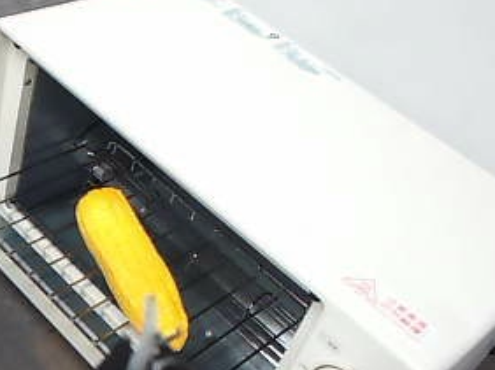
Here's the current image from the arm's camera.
Question: Which side edge, left or right, could the corn reach only after the longer sideways trip?
Answer: right

Question: Moving sideways at a steady speed, the corn would exit the picture slowest by heading which way, right or left?
Answer: right

